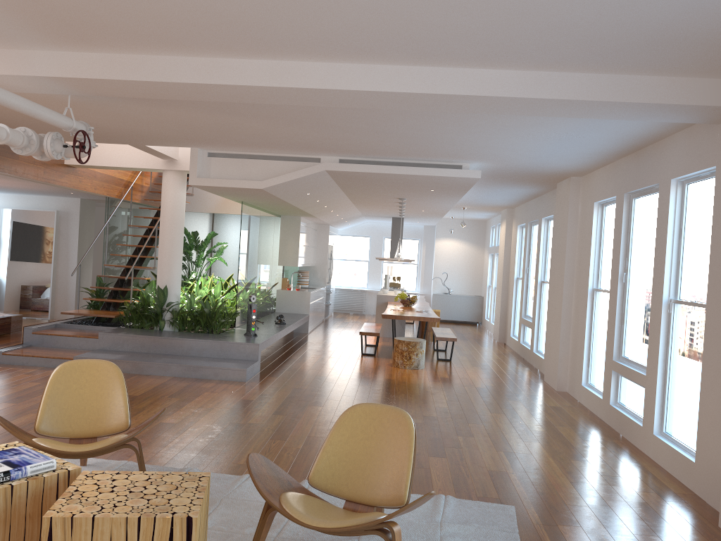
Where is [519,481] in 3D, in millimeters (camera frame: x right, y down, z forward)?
(1135, 1508, 4465)

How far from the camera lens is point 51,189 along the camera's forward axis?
10.4 meters

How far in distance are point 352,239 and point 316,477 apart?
14.3 m

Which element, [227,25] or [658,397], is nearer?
[227,25]

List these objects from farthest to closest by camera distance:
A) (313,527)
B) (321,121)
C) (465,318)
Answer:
1. (465,318)
2. (321,121)
3. (313,527)

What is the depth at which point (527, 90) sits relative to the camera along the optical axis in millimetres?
4042

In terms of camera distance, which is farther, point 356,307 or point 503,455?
point 356,307

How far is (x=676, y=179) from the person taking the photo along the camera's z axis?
16.9 ft

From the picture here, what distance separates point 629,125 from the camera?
196 inches

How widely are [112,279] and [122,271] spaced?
2.65ft

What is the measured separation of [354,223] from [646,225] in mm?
10794

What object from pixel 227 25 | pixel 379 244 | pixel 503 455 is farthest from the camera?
pixel 379 244

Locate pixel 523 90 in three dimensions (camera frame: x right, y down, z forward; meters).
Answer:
(1.06, -1.17, 4.05)

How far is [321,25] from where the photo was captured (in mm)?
3457

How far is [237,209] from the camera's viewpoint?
1284 cm

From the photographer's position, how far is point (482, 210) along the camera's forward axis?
13.5 metres

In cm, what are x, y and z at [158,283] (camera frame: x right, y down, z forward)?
(-279, 18, 863)

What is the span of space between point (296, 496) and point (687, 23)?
9.92 ft

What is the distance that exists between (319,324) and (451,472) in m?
9.48

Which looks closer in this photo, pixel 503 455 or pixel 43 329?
pixel 503 455

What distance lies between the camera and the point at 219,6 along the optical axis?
10.8 feet

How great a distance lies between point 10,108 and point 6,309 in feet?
30.1

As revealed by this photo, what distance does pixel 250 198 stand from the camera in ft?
28.6
